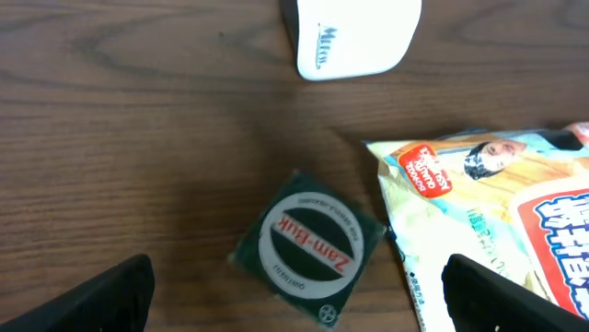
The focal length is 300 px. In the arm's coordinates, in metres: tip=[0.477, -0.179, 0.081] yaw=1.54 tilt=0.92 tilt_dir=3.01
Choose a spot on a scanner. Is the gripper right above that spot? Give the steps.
Scanner: pixel (354, 37)
Spot straight below the gripper: (278, 287)
Gap right in the picture: about 0.045 m
Gap up in the picture: about 0.157 m
Picture right, in the arm's axes = (cos(yaw), sin(yaw)) = (cos(1.54), sin(1.54)) = (0.031, 1.000)
Picture up, in the arm's axes = (-sin(yaw), cos(yaw)) = (-1.000, 0.031)
Move = gap right * picture right + gap up * picture up = 0.045 * (0.031, 1.000) + 0.157 * (-1.000, 0.031) = (-0.156, 0.050) m
Target = tip + move = (0.477, -0.179) + (-0.156, 0.050) = (0.321, -0.129) m
Length of the move = sqrt((-0.156)^2 + 0.050^2) = 0.164 m
Lined up (within 0.02 m)? 0.164 >= 0.02, so no
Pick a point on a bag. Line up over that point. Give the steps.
Bag: pixel (497, 212)
Spot straight below the gripper: (278, 287)
Gap right in the picture: about 0.108 m
Gap up in the picture: about 0.034 m
Picture right, in the arm's axes = (cos(yaw), sin(yaw)) = (cos(1.54), sin(1.54)) = (0.031, 1.000)
Picture up, in the arm's axes = (-sin(yaw), cos(yaw)) = (-1.000, 0.031)
Move = gap right * picture right + gap up * picture up = 0.108 * (0.031, 1.000) + 0.034 * (-1.000, 0.031) = (-0.031, 0.109) m
Target = tip + move = (0.477, -0.179) + (-0.031, 0.109) = (0.446, -0.070) m
Length of the move = sqrt((-0.031)^2 + 0.109^2) = 0.113 m
Lined up to begin with (within 0.02 m)? 0.113 >= 0.02, so no
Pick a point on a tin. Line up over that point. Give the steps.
Tin: pixel (309, 249)
Spot straight below the gripper: (278, 287)
Gap right in the picture: about 0.016 m
Gap up in the picture: about 0.019 m
Picture right, in the arm's axes = (cos(yaw), sin(yaw)) = (cos(1.54), sin(1.54)) = (0.031, 1.000)
Picture up, in the arm's axes = (-sin(yaw), cos(yaw)) = (-1.000, 0.031)
Move = gap right * picture right + gap up * picture up = 0.016 * (0.031, 1.000) + 0.019 * (-1.000, 0.031) = (-0.019, 0.017) m
Target = tip + move = (0.477, -0.179) + (-0.019, 0.017) = (0.458, -0.162) m
Length of the move = sqrt((-0.019)^2 + 0.017^2) = 0.025 m
Lined up to begin with (within 0.02 m)? 0.025 >= 0.02, so no
